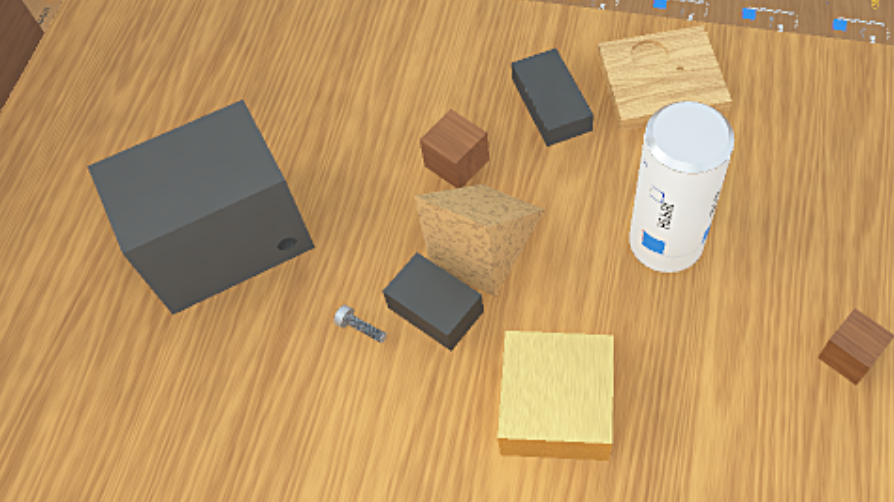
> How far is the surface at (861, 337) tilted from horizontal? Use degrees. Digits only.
0
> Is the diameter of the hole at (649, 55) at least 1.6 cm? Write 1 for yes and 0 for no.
1
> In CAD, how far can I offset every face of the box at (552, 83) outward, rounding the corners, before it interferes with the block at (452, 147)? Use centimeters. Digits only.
4.5
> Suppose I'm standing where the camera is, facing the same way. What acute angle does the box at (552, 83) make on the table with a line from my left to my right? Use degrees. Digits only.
70
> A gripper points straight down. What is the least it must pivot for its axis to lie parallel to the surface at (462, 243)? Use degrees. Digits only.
0
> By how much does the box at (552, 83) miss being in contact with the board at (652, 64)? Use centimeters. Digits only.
2.1
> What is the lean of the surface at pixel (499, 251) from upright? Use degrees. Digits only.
0
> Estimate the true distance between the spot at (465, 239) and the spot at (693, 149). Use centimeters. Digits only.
15.5
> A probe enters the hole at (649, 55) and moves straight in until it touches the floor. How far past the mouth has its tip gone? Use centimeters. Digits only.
0.4
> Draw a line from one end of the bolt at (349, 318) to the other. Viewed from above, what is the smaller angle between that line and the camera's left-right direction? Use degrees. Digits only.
32
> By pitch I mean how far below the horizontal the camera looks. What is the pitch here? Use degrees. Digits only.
60
